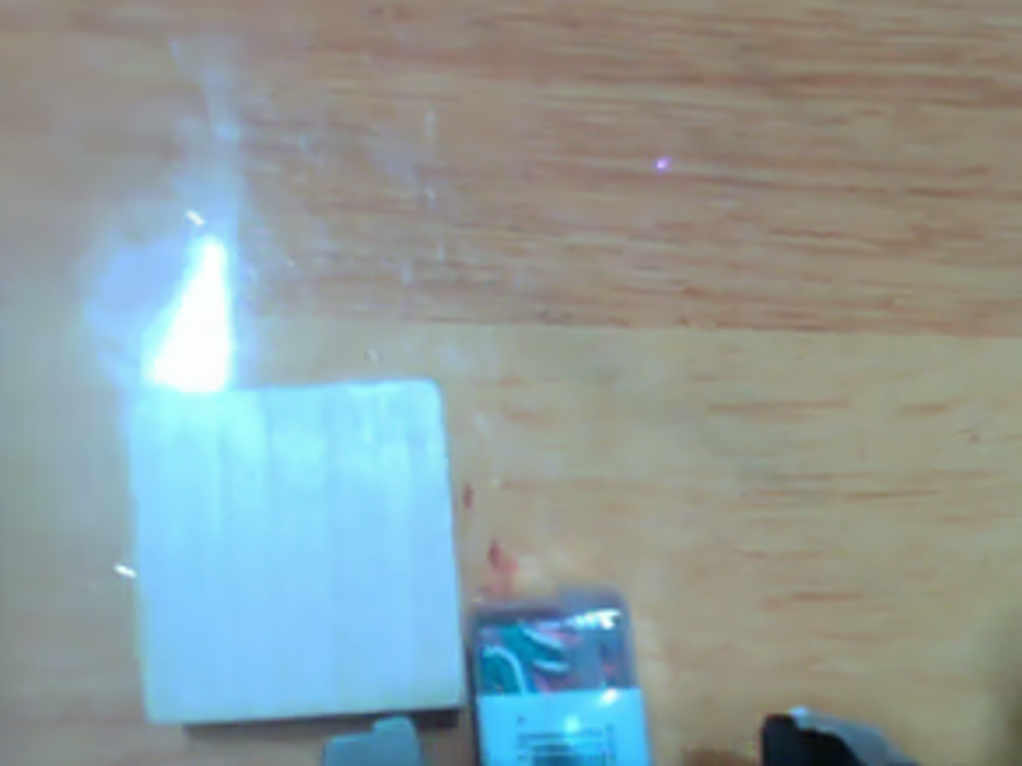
- Is the width of the block @ (288, 477) above 0.02 metres?
- yes
